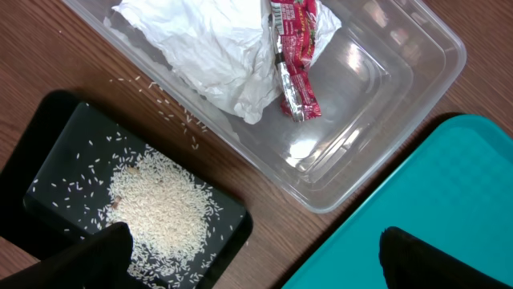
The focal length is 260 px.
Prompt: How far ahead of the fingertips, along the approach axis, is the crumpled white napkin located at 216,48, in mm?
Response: 223 mm

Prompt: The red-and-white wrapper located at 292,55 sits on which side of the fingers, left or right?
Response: Right

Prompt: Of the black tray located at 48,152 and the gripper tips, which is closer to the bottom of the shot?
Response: The gripper tips

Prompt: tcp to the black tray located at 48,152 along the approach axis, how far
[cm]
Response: 21.3 cm

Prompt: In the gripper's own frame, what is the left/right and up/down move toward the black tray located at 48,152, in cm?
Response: 26.0 cm to the left, 7.7 cm down

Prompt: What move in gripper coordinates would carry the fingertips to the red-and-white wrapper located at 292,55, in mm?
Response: 36 mm to the right, 38 mm up, 207 mm forward

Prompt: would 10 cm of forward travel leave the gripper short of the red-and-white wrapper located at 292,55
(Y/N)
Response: Y

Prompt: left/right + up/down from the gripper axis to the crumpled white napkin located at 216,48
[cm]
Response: 4.3 cm to the left, 4.3 cm up

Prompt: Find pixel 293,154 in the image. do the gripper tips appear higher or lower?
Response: Lower

